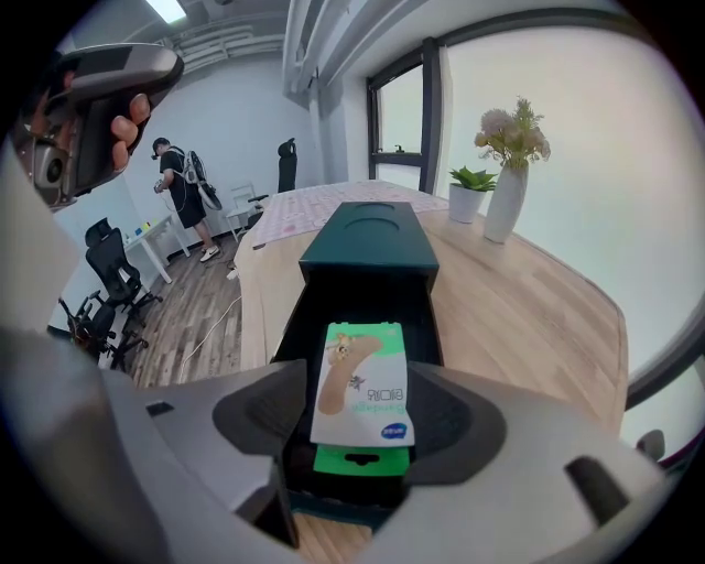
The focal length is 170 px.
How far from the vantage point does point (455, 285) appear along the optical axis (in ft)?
0.76

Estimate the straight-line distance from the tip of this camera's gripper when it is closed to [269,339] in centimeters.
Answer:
12.5

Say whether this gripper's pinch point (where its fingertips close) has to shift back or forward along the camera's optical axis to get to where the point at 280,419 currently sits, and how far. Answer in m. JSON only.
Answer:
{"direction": "back", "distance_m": 0.045}

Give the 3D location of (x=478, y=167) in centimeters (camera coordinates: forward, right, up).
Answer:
(71.8, 70.2, 65.4)

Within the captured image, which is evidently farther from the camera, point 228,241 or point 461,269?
point 228,241

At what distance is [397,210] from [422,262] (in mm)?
168

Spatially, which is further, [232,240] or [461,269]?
[232,240]

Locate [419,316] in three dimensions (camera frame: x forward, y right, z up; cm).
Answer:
(17.3, 6.8, -3.8)

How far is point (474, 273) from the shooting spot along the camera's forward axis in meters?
0.25

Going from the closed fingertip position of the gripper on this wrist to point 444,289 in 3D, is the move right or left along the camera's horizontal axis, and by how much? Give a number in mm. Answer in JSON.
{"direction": "right", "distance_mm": 136}

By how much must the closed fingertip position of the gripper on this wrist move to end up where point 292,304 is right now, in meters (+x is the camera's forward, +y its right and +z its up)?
(0.117, -0.083, 0.021)

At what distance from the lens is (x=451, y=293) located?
22.1cm

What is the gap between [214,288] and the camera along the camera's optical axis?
139.7 cm

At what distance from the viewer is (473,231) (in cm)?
38.0

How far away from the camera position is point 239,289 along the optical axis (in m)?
1.37

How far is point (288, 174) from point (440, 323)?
6.104 ft

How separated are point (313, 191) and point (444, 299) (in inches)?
36.60

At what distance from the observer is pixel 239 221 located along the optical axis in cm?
239.3

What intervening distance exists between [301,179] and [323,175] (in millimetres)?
471

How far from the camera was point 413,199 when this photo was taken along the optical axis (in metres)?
0.61

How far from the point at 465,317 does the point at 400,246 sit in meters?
0.12

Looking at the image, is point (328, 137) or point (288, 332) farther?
point (328, 137)

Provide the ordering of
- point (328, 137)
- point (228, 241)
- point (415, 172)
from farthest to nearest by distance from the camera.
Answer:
point (228, 241) > point (328, 137) > point (415, 172)

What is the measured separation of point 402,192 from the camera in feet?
2.39

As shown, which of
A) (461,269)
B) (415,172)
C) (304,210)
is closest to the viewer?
(461,269)

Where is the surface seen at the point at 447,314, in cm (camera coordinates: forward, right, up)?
(19.4, 11.6, -4.2)

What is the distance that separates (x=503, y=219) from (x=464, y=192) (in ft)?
0.42
